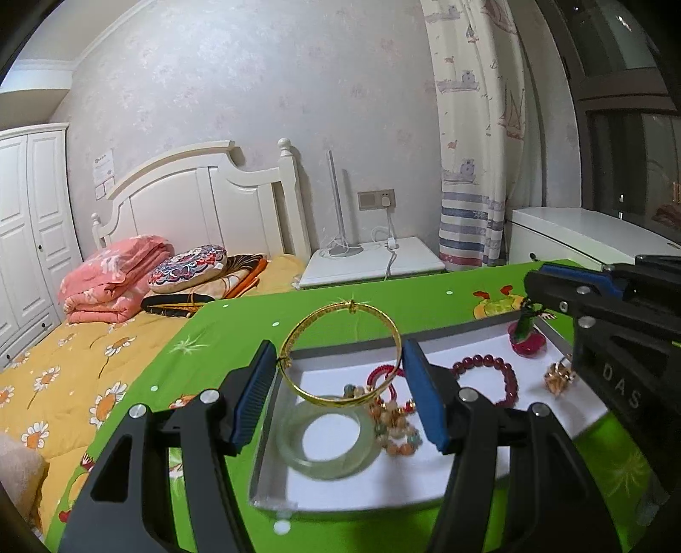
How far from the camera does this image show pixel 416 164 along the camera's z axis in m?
1.101

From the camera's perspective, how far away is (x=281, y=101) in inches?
39.35

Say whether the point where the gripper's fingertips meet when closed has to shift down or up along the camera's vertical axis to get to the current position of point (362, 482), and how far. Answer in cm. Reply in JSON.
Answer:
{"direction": "down", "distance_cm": 10.9}

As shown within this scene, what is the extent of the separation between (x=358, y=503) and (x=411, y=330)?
0.716 feet

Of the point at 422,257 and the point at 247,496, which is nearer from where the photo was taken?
the point at 247,496

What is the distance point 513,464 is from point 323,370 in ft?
0.759

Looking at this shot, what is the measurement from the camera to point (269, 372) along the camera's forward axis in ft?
0.328

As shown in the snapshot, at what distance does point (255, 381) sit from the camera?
83mm

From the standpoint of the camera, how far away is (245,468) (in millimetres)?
162

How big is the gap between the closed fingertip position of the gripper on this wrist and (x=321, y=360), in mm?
143

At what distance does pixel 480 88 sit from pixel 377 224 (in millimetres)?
776

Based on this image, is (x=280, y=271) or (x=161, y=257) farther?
(x=161, y=257)

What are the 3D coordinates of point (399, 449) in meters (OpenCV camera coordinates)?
(0.044, 0.126, 0.162)

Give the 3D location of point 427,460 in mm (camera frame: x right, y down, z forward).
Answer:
(65, 133, 152)

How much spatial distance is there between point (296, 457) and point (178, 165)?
1.422 m

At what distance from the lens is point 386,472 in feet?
0.491

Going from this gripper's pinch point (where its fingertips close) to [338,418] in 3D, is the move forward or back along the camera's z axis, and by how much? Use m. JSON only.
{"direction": "forward", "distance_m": 0.074}

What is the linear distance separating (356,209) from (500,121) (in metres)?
0.776

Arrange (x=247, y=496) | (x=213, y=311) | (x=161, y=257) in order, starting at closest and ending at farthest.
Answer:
(x=247, y=496), (x=213, y=311), (x=161, y=257)

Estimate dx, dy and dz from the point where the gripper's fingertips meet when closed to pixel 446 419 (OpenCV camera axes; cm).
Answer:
(3.2, 0.6, -6.6)

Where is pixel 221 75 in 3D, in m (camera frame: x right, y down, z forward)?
(-0.602, -1.039, 0.933)

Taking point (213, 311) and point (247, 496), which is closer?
point (247, 496)

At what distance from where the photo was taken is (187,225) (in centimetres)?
121.4

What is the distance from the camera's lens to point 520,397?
17.7 centimetres

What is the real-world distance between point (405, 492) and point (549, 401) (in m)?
0.149

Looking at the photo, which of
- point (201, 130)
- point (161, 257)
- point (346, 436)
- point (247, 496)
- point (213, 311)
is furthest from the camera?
point (161, 257)

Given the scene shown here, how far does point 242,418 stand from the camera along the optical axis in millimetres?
65
